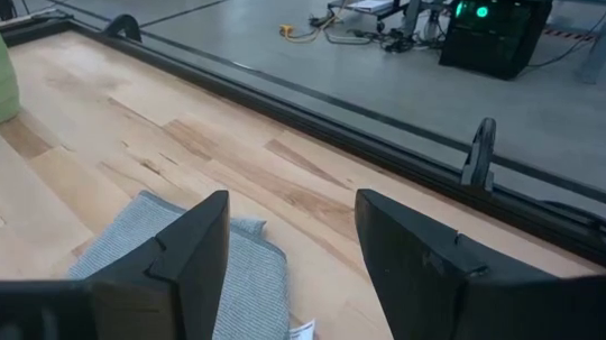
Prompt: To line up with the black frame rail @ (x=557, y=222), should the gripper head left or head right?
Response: right

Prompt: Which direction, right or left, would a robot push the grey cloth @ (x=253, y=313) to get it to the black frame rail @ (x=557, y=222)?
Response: right

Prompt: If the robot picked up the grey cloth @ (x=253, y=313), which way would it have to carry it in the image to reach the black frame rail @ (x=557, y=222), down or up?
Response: up

